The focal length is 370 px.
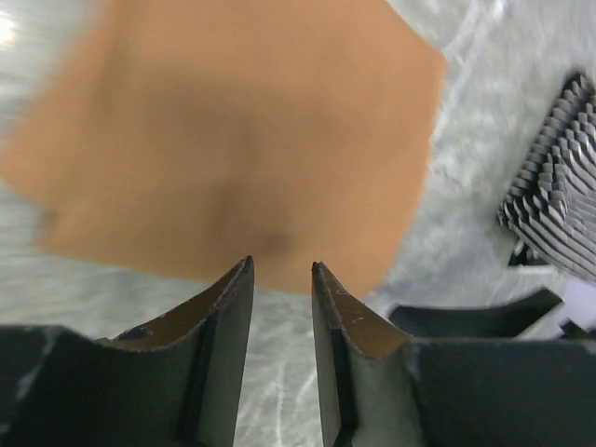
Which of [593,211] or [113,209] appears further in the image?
[593,211]

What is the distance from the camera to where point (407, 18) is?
237mm

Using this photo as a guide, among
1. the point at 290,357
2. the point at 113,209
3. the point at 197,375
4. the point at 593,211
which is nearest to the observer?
the point at 197,375

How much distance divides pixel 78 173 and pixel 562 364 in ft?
0.61

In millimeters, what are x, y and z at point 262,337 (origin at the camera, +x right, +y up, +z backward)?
(-24, -79, -258)

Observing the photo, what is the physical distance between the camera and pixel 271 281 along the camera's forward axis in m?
0.22

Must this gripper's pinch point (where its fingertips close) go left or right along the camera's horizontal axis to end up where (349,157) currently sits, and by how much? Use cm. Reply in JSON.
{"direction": "right", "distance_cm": 3.8}

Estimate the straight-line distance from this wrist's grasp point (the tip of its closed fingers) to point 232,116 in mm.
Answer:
88

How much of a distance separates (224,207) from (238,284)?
0.09 meters

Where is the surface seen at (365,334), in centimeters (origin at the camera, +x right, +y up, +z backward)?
(1.5, -2.3, -7.8)

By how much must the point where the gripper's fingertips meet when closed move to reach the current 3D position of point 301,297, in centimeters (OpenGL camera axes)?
(0.9, -3.4, -11.6)

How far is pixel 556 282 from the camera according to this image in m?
0.54

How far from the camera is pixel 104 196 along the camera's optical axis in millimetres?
173

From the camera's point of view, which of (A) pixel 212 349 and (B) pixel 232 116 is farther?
(B) pixel 232 116

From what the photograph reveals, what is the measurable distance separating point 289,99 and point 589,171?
0.34 metres

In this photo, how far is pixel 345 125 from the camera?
216 mm

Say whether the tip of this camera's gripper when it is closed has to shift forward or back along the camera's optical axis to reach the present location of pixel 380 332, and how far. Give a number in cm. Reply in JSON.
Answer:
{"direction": "back", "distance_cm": 7.0}

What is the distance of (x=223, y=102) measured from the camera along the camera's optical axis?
0.611ft

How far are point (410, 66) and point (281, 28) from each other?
0.286 feet

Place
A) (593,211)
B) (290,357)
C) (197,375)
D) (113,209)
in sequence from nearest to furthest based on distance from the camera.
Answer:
(197,375) → (113,209) → (290,357) → (593,211)

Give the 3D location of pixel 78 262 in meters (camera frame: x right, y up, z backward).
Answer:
(-0.107, -0.018, -0.178)

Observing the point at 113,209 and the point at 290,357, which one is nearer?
the point at 113,209

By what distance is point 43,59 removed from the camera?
146 mm

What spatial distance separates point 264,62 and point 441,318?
0.21 meters

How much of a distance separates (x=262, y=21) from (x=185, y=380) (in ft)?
0.60

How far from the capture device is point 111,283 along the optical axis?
0.622 feet

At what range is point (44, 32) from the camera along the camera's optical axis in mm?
144
